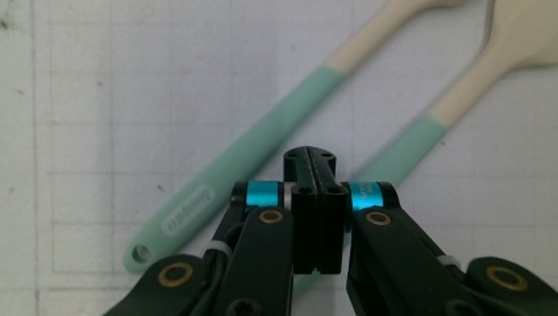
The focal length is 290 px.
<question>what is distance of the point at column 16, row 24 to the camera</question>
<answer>11.1 centimeters</answer>
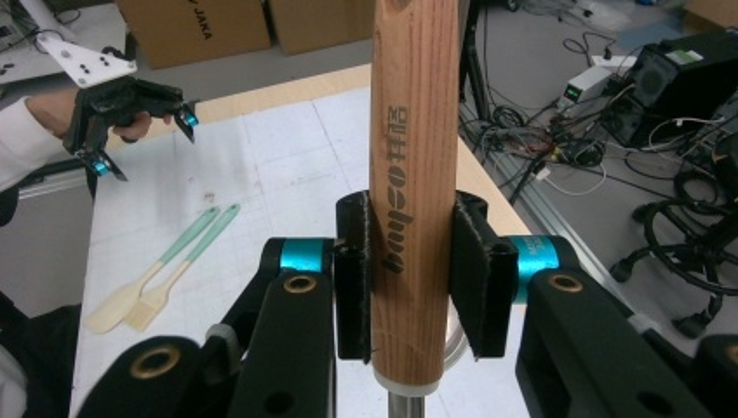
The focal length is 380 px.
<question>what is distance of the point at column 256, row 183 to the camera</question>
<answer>58.3 centimeters</answer>
